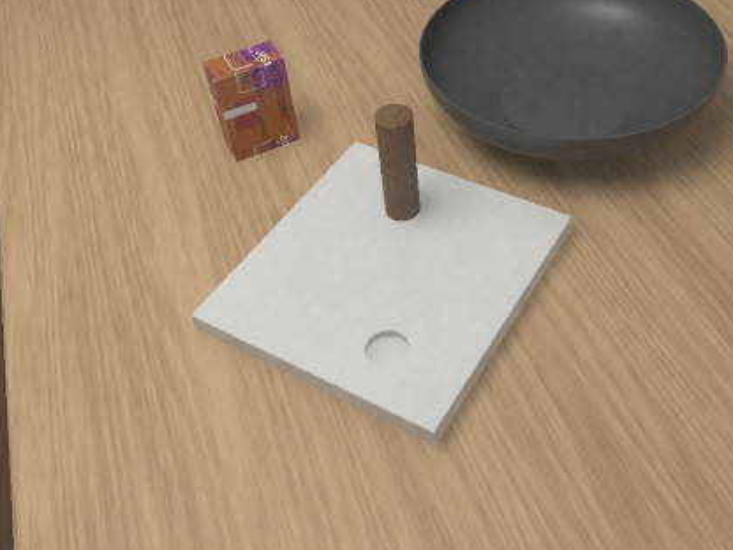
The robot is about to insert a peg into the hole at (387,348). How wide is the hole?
2.0 cm
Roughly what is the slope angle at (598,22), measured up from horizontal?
33 degrees
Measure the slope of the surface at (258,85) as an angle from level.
90 degrees
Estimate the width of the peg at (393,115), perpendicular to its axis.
1.8 cm
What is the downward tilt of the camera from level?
48 degrees
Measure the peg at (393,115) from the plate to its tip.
6.1 cm
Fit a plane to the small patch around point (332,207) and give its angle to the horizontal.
0 degrees
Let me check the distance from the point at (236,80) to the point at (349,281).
13.3 cm
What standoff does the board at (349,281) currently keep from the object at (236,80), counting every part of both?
3.8 cm
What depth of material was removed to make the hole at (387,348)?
0.5 cm
